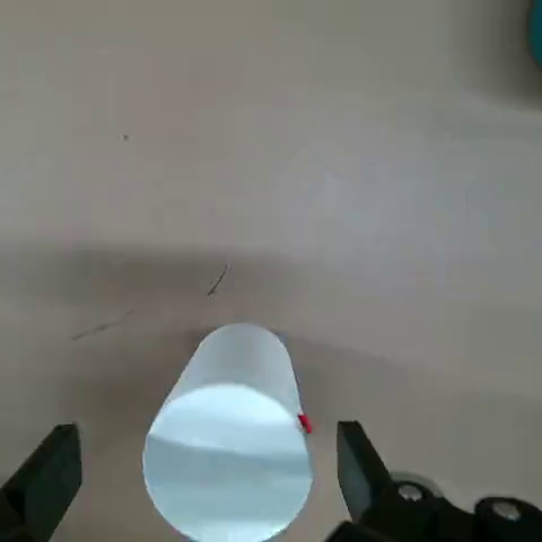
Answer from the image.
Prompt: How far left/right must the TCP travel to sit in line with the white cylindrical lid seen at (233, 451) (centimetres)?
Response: right: 0.8

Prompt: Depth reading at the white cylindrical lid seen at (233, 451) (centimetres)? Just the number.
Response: 14.3

